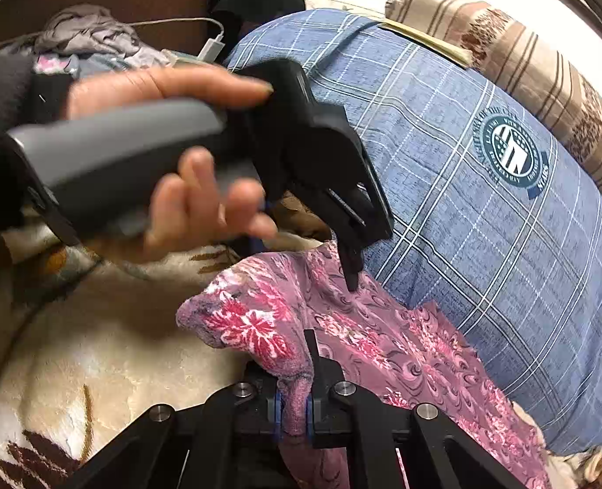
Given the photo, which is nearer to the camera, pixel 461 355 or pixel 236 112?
pixel 236 112

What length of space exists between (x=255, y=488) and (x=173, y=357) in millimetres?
86

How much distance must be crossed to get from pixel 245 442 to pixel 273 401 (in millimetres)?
17

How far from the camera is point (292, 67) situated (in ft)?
0.323

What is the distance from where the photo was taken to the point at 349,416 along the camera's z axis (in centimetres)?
6.8

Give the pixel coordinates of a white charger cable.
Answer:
(209, 45)

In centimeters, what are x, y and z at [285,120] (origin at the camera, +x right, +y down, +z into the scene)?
(-0.6, -5.4, 10.9)

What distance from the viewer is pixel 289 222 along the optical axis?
305mm

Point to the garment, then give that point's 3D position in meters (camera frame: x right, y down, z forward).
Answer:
(371,343), at (0.054, 0.073, 0.189)

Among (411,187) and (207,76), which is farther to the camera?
(411,187)

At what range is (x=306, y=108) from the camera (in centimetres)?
10.6

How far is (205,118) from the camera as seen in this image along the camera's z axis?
8.8 cm

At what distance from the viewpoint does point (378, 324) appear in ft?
0.793

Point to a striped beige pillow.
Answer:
[547, 80]

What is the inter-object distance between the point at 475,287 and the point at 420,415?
12.31 inches

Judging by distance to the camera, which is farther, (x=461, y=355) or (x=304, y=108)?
(x=461, y=355)

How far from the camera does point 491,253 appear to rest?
0.303 meters

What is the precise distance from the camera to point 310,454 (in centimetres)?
8.4

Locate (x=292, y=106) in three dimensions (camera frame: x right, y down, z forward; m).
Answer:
(-0.003, -0.060, 0.106)

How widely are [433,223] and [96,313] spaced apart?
1.187ft
